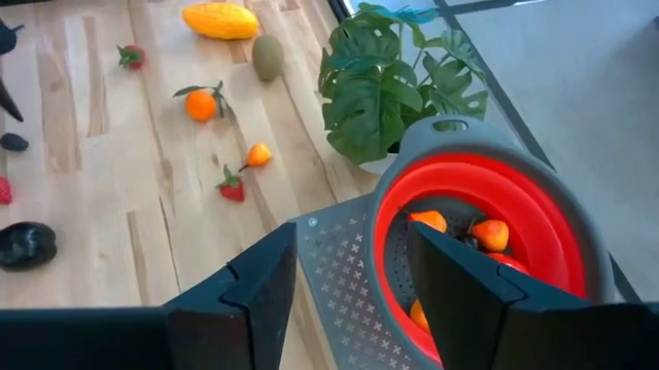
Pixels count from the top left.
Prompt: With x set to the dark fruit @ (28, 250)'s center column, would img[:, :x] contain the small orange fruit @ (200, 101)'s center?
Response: no

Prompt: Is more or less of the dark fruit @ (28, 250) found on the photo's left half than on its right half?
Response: more

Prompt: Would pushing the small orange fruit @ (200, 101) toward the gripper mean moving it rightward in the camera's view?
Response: yes

